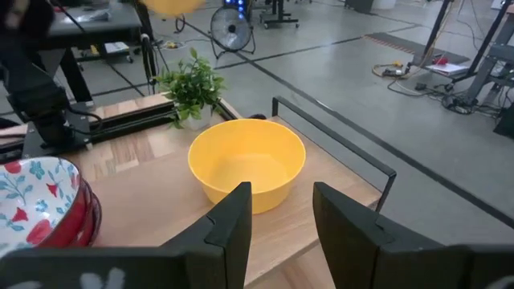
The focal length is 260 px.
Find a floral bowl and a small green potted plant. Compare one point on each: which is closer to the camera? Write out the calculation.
Floral bowl: at (42, 187), depth ≈ 21.0 cm
Small green potted plant: at (191, 87), depth ≈ 58.3 cm
Compare the depths: 21.0 < 58.3
Closer: floral bowl
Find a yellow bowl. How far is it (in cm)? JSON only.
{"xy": [246, 149], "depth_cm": 31.8}
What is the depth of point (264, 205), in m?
0.25
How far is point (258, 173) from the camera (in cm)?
30.5
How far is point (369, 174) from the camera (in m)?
0.29
